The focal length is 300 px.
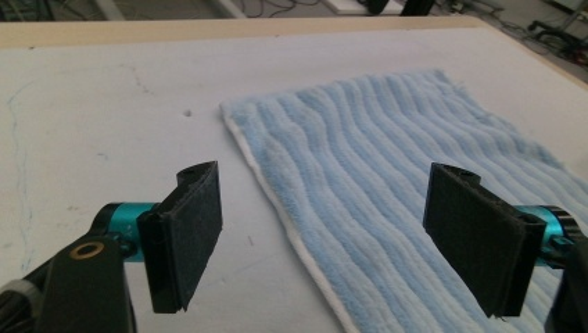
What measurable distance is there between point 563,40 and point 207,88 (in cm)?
358.1

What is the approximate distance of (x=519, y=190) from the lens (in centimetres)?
23.6

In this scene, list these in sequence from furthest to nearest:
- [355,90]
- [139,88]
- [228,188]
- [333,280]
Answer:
[355,90]
[139,88]
[228,188]
[333,280]

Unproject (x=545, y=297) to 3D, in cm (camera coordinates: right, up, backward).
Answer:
(14.4, -7.5, -17.0)

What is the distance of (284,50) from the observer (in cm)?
29.6

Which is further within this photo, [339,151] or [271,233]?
[339,151]

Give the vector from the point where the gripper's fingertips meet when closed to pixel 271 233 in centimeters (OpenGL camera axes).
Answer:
(-2.2, -2.9, -4.6)

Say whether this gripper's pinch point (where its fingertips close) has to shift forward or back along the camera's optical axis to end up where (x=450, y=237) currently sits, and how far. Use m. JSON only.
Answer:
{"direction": "back", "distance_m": 0.023}

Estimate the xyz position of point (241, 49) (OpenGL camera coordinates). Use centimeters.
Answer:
(-4.7, 10.7, -27.7)

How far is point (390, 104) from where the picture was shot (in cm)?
27.5

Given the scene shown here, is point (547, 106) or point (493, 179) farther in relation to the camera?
point (547, 106)

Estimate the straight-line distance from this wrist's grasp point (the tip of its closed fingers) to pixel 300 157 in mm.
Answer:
90

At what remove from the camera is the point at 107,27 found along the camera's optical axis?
25.0 centimetres

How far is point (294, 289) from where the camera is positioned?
0.466ft

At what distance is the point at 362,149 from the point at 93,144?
0.173 metres

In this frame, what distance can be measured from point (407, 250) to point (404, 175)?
0.201 ft

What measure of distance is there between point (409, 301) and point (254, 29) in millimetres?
282

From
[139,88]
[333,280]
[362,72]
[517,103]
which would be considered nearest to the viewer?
[333,280]

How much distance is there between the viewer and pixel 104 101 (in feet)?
0.633

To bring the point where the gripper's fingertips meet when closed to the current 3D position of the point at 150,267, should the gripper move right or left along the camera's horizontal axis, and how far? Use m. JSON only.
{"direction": "left", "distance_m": 0.043}

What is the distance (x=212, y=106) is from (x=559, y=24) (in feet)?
12.719

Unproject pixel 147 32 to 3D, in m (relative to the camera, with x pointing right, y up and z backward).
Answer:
(-0.126, 0.116, -0.260)

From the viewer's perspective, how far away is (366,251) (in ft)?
0.542

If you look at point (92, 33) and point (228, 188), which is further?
point (92, 33)

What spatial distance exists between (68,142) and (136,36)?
12.7 centimetres

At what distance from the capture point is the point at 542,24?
8.842ft

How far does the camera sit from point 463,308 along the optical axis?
155 millimetres
